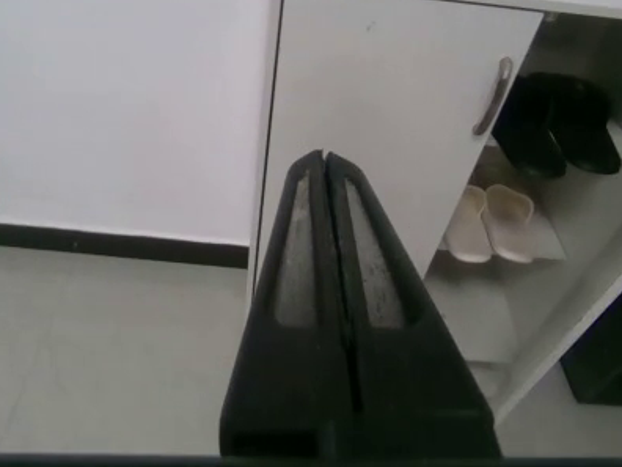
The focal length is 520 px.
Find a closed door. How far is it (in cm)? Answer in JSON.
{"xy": [387, 107], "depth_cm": 55.7}
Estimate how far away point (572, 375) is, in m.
1.06
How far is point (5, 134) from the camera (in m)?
0.98
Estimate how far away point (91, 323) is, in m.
1.08
